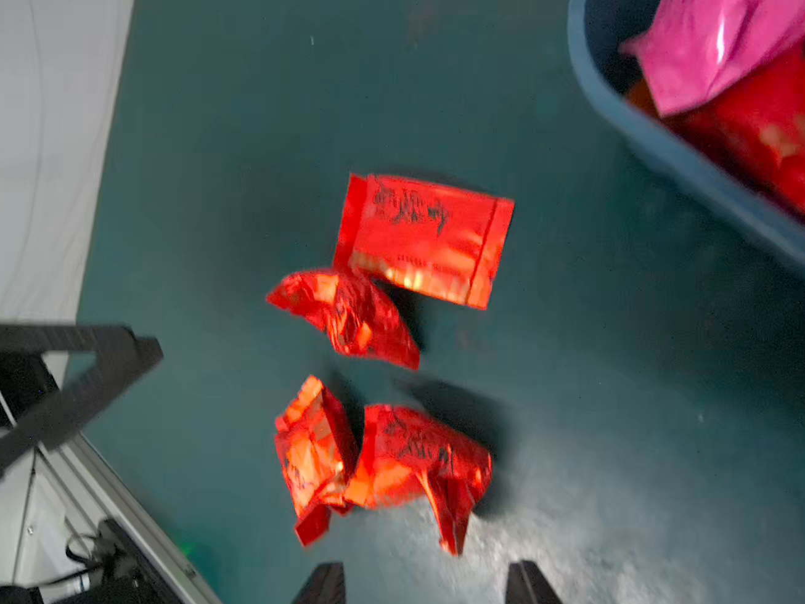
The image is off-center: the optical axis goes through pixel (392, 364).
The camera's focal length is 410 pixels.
**Compute the offset of the red packet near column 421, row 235 from the fingertips (where they meet when closed) in the camera frame, x forward, y left, z up, in meters.**
(0.136, -0.011, 0.116)

